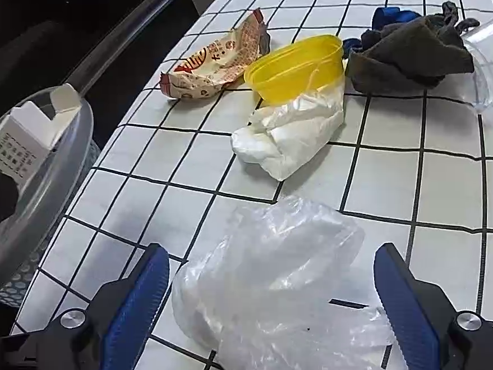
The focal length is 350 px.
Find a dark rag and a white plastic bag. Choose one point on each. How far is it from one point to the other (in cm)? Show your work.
Dark rag: pixel (408, 53), depth ≈ 17.5 cm
White plastic bag: pixel (283, 137), depth ≈ 18.7 cm
Offset across the image ≈ 8.4 cm
Depth offset = 18.7 - 17.5 = 1.2 cm
Straight-line distance = √(offset across the image² + depth offset²) = √(8.4² + 1.2²) = 8.5 cm
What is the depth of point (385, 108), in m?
0.22
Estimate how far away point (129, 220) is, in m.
0.22
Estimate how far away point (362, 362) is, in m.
0.13
